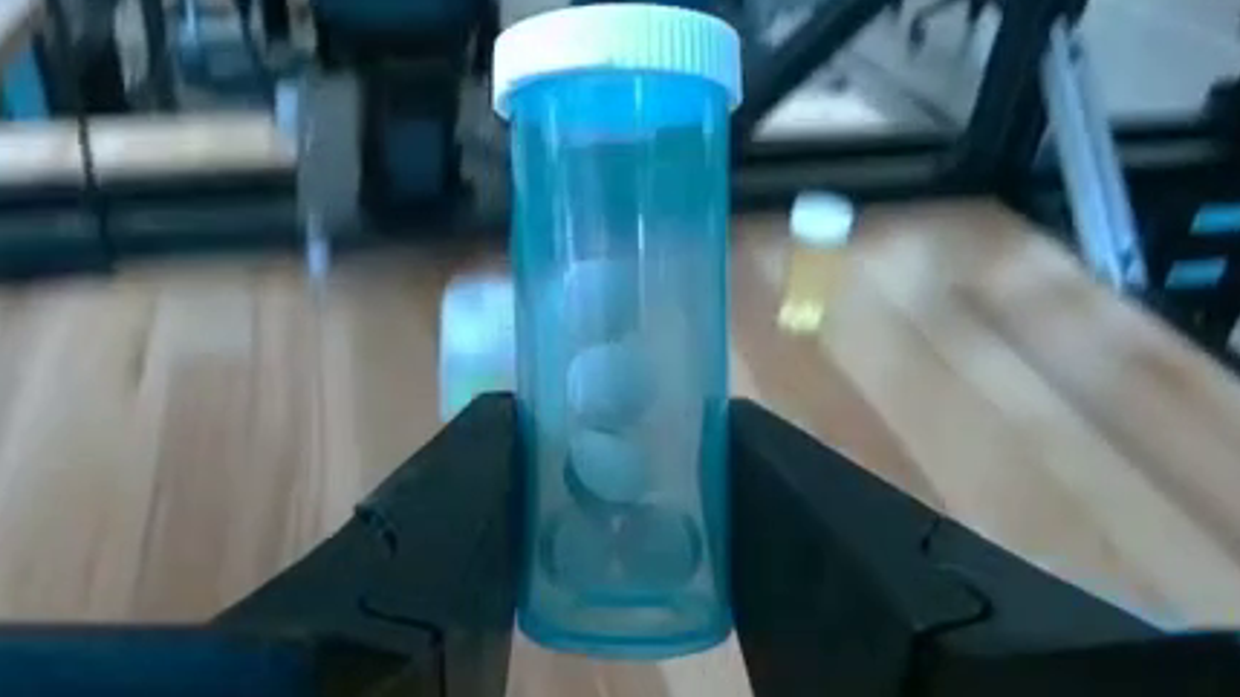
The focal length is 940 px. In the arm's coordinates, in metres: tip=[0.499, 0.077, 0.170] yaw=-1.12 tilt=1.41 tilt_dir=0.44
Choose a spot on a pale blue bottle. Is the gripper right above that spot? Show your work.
Pale blue bottle: pixel (617, 331)
Where the gripper would land: (633, 442)
Error right in the picture ≈ -0.003 m
Error up in the picture ≈ -0.009 m (measured in the arm's xy plane; from this camera angle, the point appears above the landing spot)
Picture right, in the arm's axes = (cos(yaw), sin(yaw)) = (cos(-1.12), sin(-1.12)) = (0.436, -0.900)
Picture up, in the arm's axes = (-sin(yaw), cos(yaw)) = (0.900, 0.436)
Move = error right × picture right + error up × picture up = -0.003 × (0.436, -0.900) + (-0.009) × (0.900, 0.436) = (-0.009, -0.001) m
Goal = tip + move = (0.499, 0.077) + (-0.009, -0.001) = (0.490, 0.076) m
Length of the move = √((-0.009)² + (-0.001)²) = 0.009 m
Lined up (within 0.02 m)? 0.009 < 0.02, so yes
